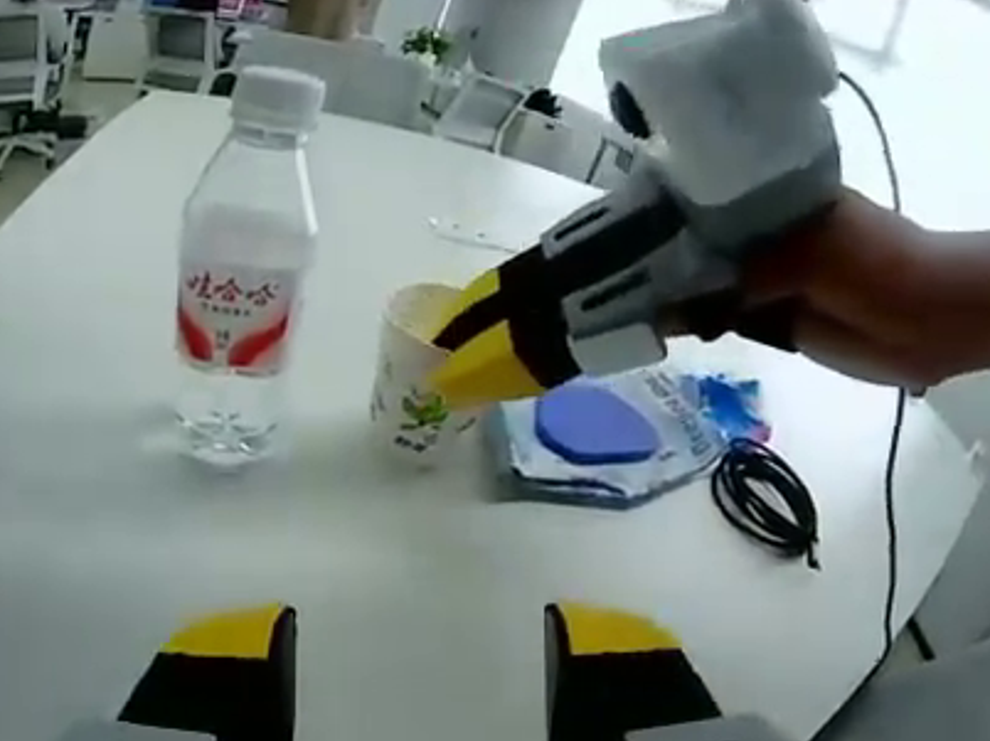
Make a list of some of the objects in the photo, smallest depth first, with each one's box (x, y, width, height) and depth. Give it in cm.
1. clear plastic water bottle: [177, 66, 148, 399]; 16.8 cm
2. coiled black cable: [712, 438, 108, 131]; 37.1 cm
3. white office chair: [325, 44, 106, 86]; 108.2 cm
4. white office chair: [138, 10, 81, 84]; 206.4 cm
5. white office chair: [433, 71, 94, 82]; 239.0 cm
6. green potted plant: [401, 27, 50, 39]; 302.6 cm
7. white office chair: [497, 108, 82, 69]; 322.6 cm

